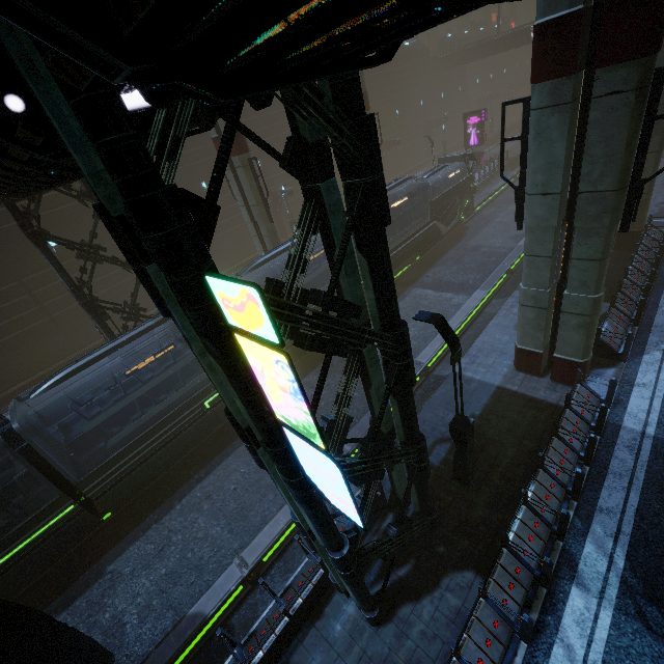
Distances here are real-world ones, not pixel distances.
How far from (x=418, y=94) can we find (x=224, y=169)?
55156 mm

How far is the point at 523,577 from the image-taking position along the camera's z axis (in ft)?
24.2

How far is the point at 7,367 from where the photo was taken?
22.5 metres

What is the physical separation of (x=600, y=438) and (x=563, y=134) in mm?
8464

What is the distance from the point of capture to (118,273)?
2564 centimetres

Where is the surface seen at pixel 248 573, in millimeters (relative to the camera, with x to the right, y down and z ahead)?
(-2433, 7027, 9672)

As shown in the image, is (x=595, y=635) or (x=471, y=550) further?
(x=471, y=550)

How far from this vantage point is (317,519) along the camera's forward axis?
511 centimetres

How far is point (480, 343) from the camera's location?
14.5m

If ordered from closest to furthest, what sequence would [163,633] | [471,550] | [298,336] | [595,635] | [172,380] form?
[298,336] → [595,635] → [471,550] → [163,633] → [172,380]

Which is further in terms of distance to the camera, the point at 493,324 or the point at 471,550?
the point at 493,324

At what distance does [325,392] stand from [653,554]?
457 inches

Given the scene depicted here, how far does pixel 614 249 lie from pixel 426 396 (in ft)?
44.1

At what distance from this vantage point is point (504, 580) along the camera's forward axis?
286 inches

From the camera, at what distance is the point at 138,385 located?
12992 millimetres

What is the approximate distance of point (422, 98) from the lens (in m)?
47.2

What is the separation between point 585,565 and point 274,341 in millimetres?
9657

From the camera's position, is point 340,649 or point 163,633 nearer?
point 340,649

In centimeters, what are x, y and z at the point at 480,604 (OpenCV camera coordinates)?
(312, 571, 696)

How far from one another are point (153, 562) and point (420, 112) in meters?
56.8

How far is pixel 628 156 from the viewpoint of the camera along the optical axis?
24.6 feet

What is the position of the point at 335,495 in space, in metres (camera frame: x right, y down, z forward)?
(0.04, 1.85, 3.76)

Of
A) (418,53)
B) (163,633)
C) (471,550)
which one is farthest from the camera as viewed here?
(418,53)
